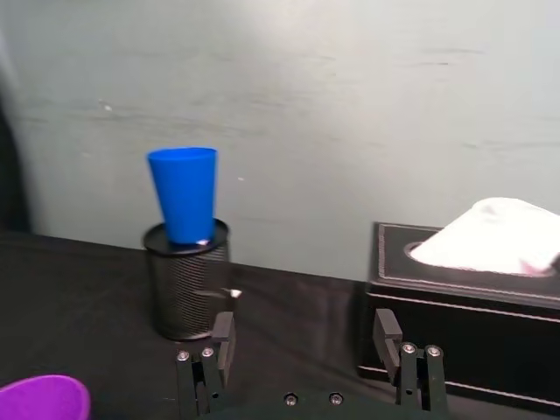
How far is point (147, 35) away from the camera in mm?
684

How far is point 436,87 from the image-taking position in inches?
22.28

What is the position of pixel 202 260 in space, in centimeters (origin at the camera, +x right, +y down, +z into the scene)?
(-6.7, 4.4, 30.3)

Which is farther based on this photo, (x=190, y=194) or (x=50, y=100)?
(x=50, y=100)

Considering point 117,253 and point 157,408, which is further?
point 117,253

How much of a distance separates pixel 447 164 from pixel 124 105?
0.672m

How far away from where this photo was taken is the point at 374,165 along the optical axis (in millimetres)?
638

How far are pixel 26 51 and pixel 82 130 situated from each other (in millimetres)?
212

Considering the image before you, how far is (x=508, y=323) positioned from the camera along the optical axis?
243mm

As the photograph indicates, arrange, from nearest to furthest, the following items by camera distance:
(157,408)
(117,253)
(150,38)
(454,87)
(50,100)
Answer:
(157,408) < (117,253) < (454,87) < (150,38) < (50,100)

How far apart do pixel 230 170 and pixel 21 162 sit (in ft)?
1.994

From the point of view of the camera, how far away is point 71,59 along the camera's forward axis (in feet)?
2.489

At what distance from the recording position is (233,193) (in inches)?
29.51

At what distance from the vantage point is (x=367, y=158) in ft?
2.096

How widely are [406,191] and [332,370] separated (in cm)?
42.8

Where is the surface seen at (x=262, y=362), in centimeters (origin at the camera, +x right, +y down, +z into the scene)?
(-1.4, 13.6, 30.6)

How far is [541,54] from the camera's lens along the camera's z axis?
512mm

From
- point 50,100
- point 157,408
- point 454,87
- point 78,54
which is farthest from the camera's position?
point 50,100

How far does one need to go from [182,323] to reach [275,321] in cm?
9.4

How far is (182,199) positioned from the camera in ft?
0.966

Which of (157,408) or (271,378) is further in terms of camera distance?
(271,378)

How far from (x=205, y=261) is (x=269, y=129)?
0.424m

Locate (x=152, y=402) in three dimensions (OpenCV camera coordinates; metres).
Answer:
(-0.099, 0.151, 0.269)
